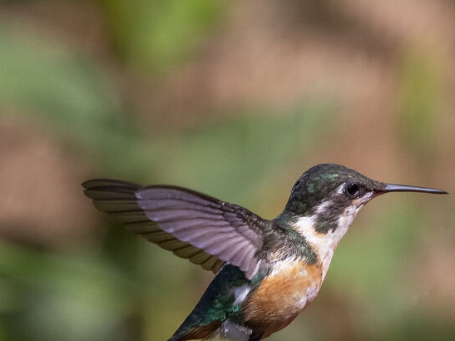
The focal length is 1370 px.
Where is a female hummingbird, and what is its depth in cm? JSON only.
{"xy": [247, 245], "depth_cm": 27.2}
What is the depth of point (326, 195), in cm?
28.5
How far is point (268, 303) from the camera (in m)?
0.273
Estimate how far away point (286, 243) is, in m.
0.287
